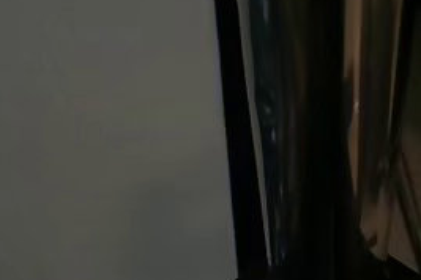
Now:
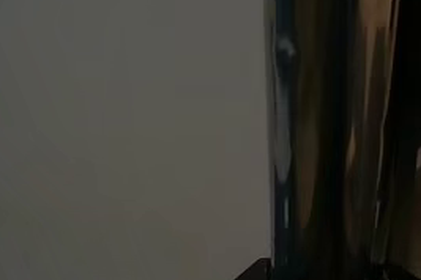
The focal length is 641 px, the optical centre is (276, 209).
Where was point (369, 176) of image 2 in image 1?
on the gripper
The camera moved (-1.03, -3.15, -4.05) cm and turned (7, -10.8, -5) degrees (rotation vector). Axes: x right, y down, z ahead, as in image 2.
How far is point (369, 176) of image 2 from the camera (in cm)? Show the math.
Same point in image 1: it moves with the camera, so can't triangulate
Depth: about 8.4 cm
